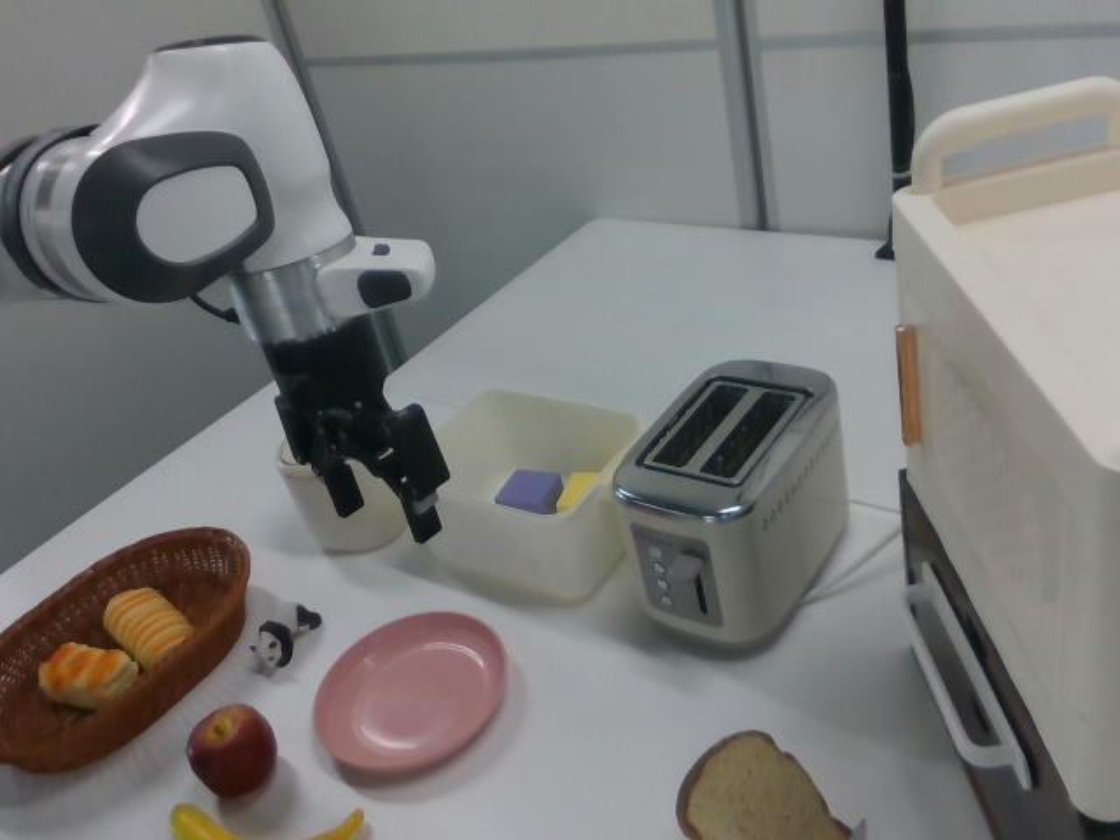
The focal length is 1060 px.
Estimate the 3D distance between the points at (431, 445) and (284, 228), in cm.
16.9
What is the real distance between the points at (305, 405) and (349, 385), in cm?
3.2
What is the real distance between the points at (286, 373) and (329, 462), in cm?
11.6
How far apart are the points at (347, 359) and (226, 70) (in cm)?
18.9
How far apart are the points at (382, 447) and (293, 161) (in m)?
0.202
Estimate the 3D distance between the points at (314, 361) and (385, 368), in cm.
5.6
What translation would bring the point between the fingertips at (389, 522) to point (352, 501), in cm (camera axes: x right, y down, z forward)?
-3.2, -1.3, 2.7
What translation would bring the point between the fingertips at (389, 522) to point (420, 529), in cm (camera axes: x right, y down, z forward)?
2.9, 0.1, -4.2
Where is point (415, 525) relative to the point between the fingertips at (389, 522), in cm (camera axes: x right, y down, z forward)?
2.6, -0.2, -4.6
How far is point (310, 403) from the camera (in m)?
0.698
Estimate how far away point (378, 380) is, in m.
0.712
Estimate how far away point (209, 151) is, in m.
0.585
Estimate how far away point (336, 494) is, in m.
0.798
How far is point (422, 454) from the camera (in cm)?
70.3
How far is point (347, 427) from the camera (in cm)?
72.3
